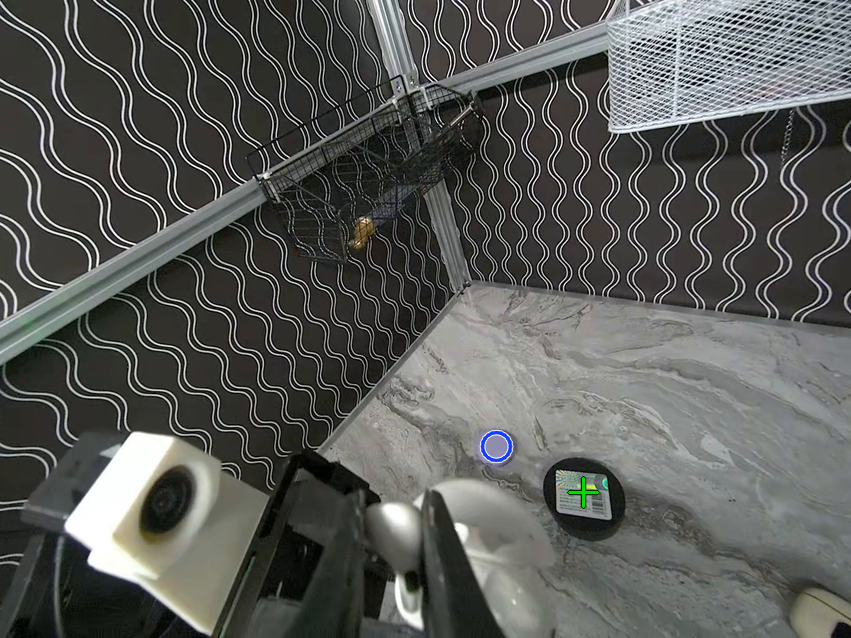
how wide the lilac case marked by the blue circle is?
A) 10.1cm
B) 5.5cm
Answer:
B)
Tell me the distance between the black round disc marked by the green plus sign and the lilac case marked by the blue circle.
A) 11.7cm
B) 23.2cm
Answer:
A)
